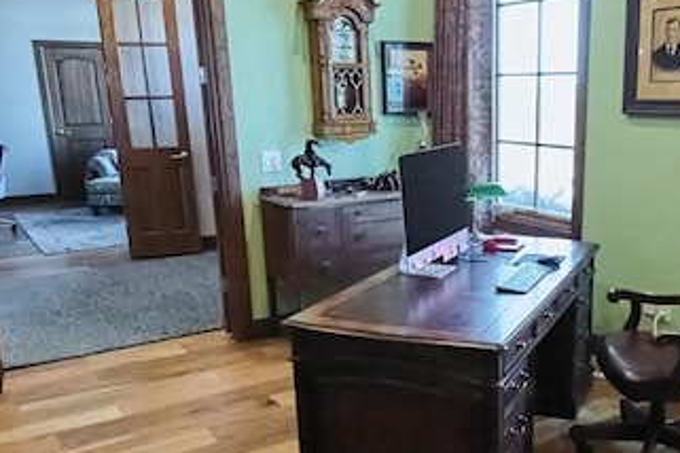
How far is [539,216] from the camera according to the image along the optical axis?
4110 millimetres

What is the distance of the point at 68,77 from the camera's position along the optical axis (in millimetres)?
10076

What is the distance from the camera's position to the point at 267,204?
4.30m

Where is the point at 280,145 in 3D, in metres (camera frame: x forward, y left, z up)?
(4.42, 0.32, 0.47)

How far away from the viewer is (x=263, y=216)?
4369 millimetres

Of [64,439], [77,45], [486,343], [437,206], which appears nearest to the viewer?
[486,343]

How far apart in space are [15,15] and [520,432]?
9226 millimetres

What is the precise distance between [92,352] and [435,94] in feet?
8.22

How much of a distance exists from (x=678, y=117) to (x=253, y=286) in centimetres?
254

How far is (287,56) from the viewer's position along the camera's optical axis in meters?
4.36

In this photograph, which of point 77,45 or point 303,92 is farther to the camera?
point 77,45

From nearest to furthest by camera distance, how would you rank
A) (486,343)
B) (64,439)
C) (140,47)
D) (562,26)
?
(486,343)
(64,439)
(562,26)
(140,47)

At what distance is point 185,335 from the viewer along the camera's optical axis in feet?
14.9

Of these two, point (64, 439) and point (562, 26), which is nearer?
point (64, 439)

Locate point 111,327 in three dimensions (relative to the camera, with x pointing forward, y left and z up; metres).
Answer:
(4.76, 1.36, -0.62)

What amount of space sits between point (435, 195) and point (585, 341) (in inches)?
39.9

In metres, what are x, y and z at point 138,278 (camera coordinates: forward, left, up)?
(5.96, 1.50, -0.41)

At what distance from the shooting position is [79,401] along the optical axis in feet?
12.1

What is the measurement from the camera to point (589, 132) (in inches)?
143

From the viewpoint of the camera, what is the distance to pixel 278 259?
427cm

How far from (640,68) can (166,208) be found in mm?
4423

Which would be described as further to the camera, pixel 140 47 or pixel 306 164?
pixel 140 47

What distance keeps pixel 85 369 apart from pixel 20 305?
1484 mm
